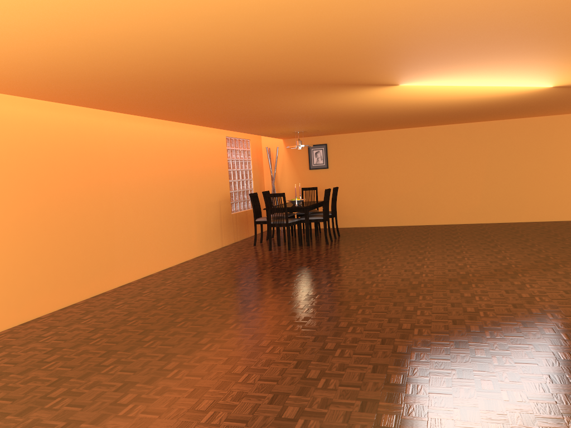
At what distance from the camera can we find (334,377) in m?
2.52

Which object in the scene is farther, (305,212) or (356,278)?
(305,212)

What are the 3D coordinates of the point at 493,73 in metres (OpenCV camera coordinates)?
(1.60, -1.08, 3.81)

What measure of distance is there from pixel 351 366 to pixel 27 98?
11.1ft

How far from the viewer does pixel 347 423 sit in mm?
2050

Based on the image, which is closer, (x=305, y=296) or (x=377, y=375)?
(x=377, y=375)

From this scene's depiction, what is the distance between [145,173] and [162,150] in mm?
488

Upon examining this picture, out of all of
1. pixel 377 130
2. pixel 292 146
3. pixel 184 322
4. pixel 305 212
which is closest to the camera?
pixel 184 322

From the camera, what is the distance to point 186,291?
472cm

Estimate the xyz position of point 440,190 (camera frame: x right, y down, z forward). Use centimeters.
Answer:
(268, -41, 858)

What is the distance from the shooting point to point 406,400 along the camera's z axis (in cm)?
222

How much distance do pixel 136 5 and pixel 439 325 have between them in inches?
101

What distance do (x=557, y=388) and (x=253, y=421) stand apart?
1.38 m

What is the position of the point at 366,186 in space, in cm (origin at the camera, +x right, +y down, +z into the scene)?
(146, -50, 895)

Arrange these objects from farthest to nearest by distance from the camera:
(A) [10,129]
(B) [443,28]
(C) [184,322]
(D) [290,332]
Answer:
(A) [10,129] > (C) [184,322] > (D) [290,332] > (B) [443,28]

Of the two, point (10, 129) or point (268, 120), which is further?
point (268, 120)

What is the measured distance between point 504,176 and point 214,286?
5.69 metres

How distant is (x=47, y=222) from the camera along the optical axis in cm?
423

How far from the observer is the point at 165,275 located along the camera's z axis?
5.62m

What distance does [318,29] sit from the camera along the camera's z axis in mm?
2320

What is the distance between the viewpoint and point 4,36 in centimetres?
212

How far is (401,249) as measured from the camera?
6314 millimetres

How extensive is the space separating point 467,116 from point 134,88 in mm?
5287
